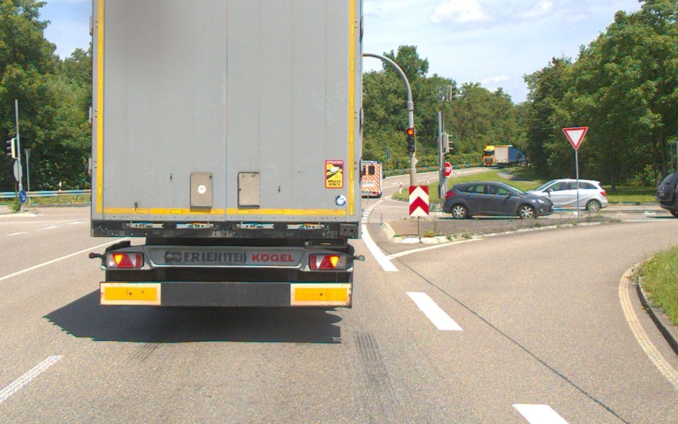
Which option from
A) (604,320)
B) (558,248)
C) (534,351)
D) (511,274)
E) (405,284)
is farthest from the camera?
(558,248)

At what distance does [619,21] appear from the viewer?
5564 cm

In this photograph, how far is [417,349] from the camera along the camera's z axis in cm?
793

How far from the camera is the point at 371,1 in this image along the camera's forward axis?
7887mm

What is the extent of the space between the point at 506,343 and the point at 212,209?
3.06m

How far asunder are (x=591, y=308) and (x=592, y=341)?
2300 mm

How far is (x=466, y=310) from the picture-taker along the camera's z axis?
10.4 meters

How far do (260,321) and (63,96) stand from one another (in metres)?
56.1

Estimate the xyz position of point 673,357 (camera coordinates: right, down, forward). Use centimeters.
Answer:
(294, 122, 780)

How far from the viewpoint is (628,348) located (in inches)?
323

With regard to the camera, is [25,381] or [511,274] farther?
[511,274]

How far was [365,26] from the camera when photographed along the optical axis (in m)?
7.92

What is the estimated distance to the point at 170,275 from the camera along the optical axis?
8.85 meters

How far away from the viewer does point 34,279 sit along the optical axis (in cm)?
1351

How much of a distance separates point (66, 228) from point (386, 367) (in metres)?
23.3

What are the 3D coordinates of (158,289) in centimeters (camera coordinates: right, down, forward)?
(-171, 70, 808)

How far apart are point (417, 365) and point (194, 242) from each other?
376 centimetres

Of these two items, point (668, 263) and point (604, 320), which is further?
point (668, 263)

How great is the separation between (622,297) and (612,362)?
14.7ft

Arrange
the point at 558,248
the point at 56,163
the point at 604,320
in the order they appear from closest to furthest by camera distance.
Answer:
the point at 604,320, the point at 558,248, the point at 56,163

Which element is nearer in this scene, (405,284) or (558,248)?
(405,284)

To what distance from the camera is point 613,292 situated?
12.4 meters

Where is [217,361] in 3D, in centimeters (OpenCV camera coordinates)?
(-104, 122, 735)
